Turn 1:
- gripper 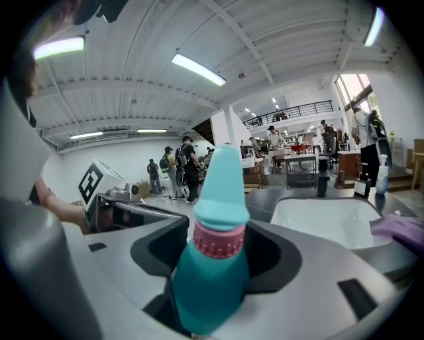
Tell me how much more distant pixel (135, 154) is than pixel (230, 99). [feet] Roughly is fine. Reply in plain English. Pixel (135, 154) is farther by 4 feet.
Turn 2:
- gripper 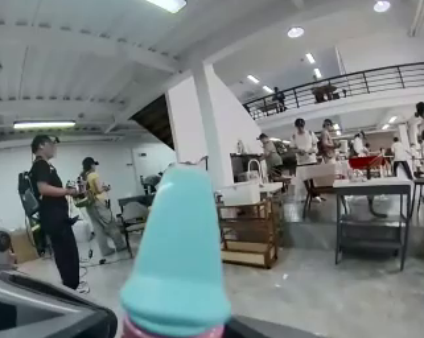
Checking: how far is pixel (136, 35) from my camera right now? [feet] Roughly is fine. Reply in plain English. It's roughly 7 feet from the lens.
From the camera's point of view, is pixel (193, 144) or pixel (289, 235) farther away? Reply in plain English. Pixel (193, 144) sits farther back.
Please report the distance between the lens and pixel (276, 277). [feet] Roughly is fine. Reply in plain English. Close to 6 feet.
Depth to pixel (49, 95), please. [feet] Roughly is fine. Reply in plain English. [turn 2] Close to 9 feet.
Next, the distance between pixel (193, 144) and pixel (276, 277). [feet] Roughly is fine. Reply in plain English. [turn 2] Somewhere around 9 feet.
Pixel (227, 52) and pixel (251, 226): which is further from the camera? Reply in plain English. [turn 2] Pixel (227, 52).
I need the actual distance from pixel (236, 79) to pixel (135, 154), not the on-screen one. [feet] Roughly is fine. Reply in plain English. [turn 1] Roughly 16 feet.
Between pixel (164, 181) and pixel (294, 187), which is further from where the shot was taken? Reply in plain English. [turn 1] Pixel (164, 181).
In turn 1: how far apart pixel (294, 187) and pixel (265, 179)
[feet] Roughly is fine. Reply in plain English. Roughly 3 feet.
